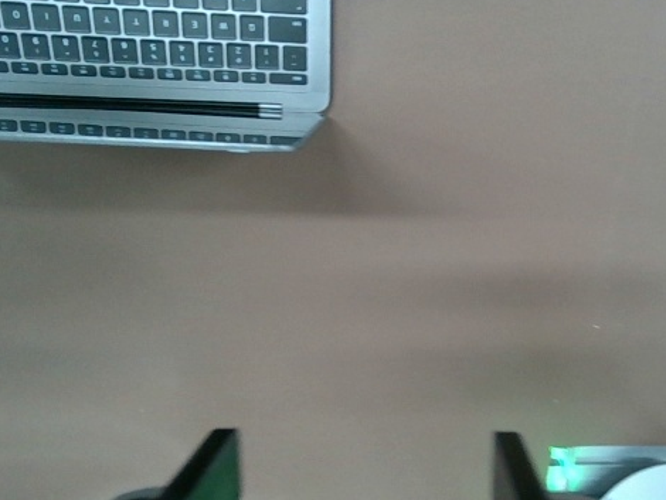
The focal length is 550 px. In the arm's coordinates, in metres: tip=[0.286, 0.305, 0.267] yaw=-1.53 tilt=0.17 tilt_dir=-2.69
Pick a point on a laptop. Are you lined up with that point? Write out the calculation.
Laptop: pixel (108, 27)
Spot straight below the gripper: (364, 235)
Error right in the image ≈ -0.167 m
Error up in the image ≈ 0.151 m
Image right, in the arm's axes = (cos(yaw), sin(yaw)) = (cos(-1.53), sin(-1.53)) = (0.041, -0.999)
Image up, in the arm's axes = (-sin(yaw), cos(yaw)) = (0.999, 0.041)
Move = error right × image right + error up × image up = -0.167 × (0.041, -0.999) + 0.151 × (0.999, 0.041) = (0.144, 0.173) m
New position = tip + move = (0.286, 0.305) + (0.144, 0.173) = (0.430, 0.478) m
Length of the move = √(0.144² + 0.173²) = 0.225 m
Lined up (within 0.02 m)? 0.225 ≥ 0.02, so no
